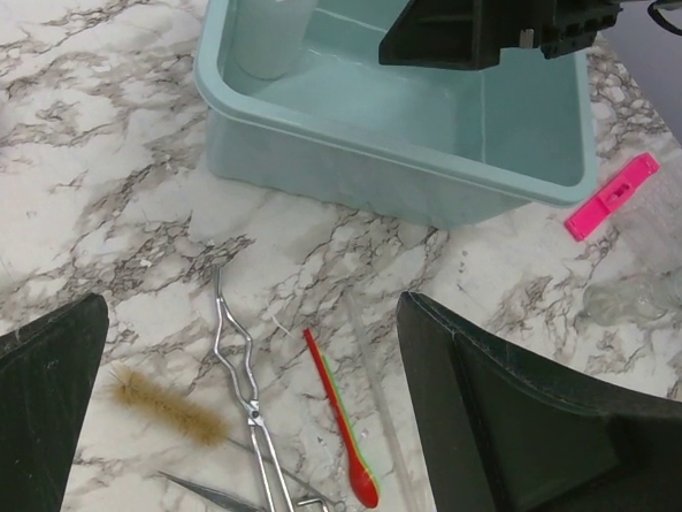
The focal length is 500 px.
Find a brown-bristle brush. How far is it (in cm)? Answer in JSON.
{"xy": [139, 394], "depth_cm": 36.6}
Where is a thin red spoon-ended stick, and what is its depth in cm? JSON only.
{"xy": [360, 476], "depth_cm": 38.4}
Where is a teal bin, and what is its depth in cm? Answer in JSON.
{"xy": [366, 137], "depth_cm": 31.2}
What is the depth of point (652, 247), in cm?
54.9
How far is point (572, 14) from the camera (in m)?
0.23
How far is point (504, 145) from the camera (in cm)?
44.4
